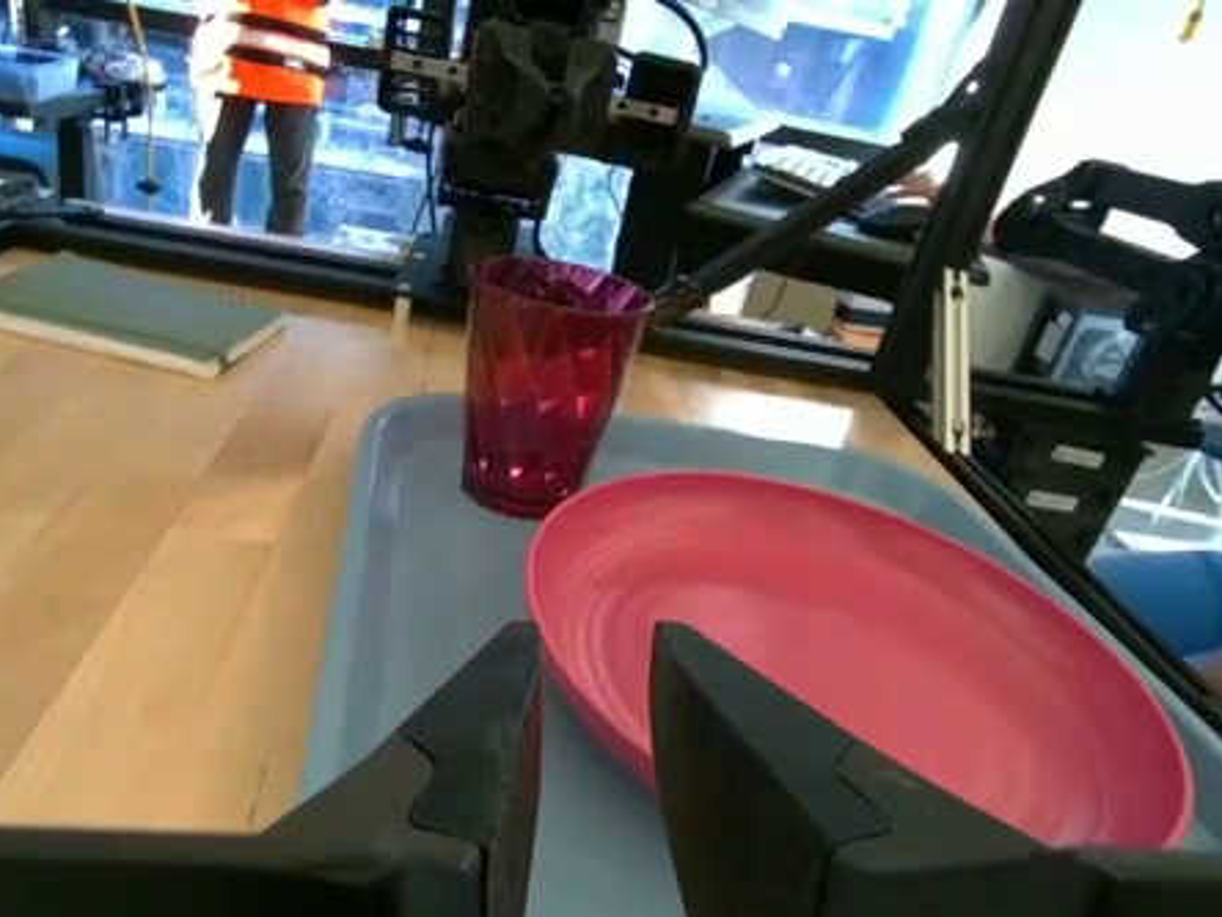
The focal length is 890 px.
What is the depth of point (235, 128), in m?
3.04
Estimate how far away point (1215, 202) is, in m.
0.68
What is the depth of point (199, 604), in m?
0.37
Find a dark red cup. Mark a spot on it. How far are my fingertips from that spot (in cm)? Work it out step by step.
Where the fingertips would meet: at (591, 660), depth: about 11.0 cm
Dark red cup: at (560, 315), depth: about 40.2 cm
Forward = object depth - fingertip depth = 40.2 - 11.0 = 29.2 cm
Right of the fingertips: about 1.3 cm
Down from the fingertips: about -10.4 cm
Total distance = sqrt(forward^2 + right^2 + down^2) = sqrt(29.2^2 + 1.3^2 + (-10.4)^2) = 31.0 cm
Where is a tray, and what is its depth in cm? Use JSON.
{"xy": [430, 590], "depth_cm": 40.5}
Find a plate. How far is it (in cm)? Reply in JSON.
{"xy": [876, 618], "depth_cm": 43.6}
